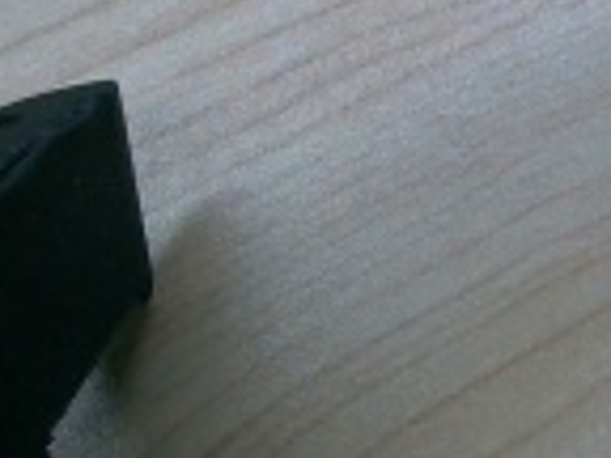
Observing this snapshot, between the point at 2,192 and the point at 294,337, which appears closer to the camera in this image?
the point at 2,192

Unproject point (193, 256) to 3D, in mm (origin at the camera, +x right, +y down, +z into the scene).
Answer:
(-11, 3, 104)

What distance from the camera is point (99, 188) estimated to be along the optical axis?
0.281ft

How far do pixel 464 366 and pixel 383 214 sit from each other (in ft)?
0.061

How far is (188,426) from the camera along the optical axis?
0.099 m

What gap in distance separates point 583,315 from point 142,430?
0.151ft

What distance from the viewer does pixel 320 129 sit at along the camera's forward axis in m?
0.105

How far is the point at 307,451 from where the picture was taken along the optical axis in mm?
96

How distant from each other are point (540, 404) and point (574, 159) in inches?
1.05

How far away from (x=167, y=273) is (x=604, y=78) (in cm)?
5.2

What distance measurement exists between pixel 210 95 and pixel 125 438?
1.48 inches

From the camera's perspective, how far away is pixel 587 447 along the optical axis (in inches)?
3.54

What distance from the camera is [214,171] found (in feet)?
0.349

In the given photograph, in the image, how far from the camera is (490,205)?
0.099m

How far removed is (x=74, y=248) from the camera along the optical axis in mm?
82

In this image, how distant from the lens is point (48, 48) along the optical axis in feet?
0.377

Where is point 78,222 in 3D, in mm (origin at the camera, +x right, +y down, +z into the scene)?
(-18, -1, 83)

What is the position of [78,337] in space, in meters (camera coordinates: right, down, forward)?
(-0.018, 0.009, 0.083)

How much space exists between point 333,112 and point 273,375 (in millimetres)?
29

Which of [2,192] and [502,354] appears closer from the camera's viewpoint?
[2,192]
